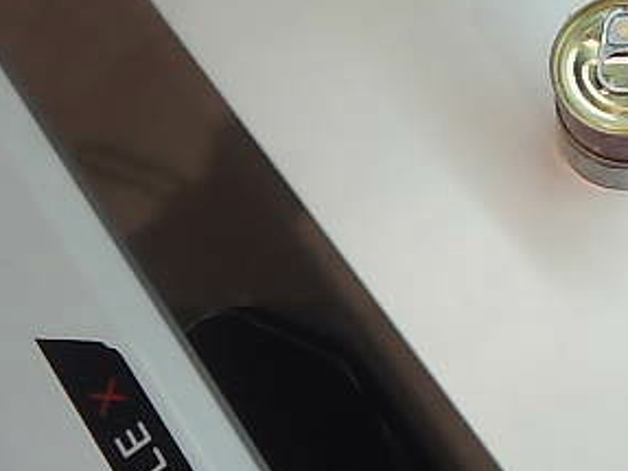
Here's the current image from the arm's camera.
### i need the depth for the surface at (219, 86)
46.2 cm.

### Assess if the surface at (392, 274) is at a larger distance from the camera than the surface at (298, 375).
No.

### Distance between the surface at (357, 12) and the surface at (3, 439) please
24.0 cm.

